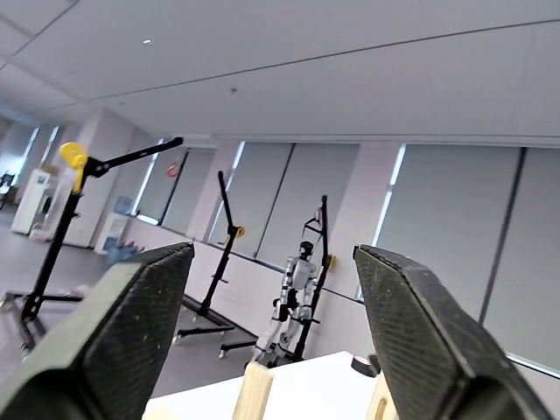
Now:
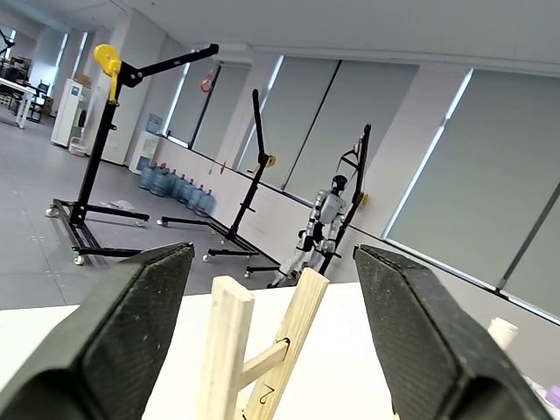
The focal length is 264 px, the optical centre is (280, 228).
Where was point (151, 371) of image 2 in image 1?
on the gripper
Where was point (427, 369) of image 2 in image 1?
on the gripper
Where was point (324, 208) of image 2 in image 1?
[295, 274]
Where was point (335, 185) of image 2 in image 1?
[303, 250]
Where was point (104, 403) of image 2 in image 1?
on the gripper
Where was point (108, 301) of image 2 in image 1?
on the gripper
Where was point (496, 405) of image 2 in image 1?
on the gripper
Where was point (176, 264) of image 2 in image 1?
on the gripper
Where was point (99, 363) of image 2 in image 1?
on the gripper
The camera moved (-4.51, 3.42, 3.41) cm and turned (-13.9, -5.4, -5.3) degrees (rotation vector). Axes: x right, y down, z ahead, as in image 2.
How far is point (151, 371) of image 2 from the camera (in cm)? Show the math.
In image 1: it moves with the camera, so can't triangulate
Depth by eye ≈ 7.3 cm
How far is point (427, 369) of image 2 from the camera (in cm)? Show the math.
In image 1: it moves with the camera, so can't triangulate
Depth by eye ≈ 5.8 cm
